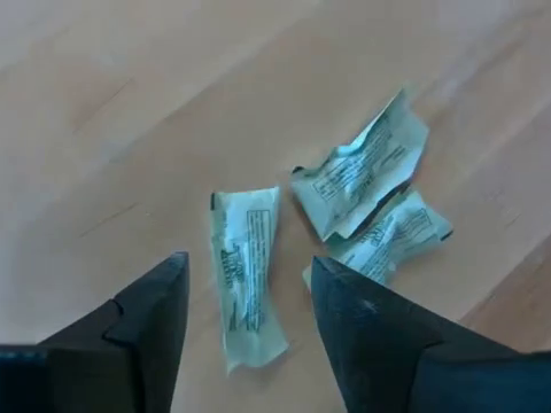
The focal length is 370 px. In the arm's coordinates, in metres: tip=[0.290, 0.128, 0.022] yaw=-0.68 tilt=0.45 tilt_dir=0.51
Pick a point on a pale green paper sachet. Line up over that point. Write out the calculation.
Pale green paper sachet: pixel (243, 210)
Where the gripper would land: (242, 269)
Gap right in the image ≈ 0.001 m
Gap up in the image ≈ 0.020 m
Image right, in the arm's axes = (cos(yaw), sin(yaw)) = (cos(-0.68), sin(-0.68)) = (0.778, -0.629)
Image up, in the arm's axes = (-sin(yaw), cos(yaw)) = (0.629, 0.778)
Move = gap right × image right + gap up × image up = 0.001 × (0.778, -0.629) + 0.020 × (0.629, 0.778) = (0.013, 0.015) m
New position = tip + move = (0.290, 0.128) + (0.013, 0.015) = (0.303, 0.143) m
Length of the move = √(0.013² + 0.015²) = 0.01985 m
Already lined up (within 0.02 m)? 0.01985 < 0.02, so yes
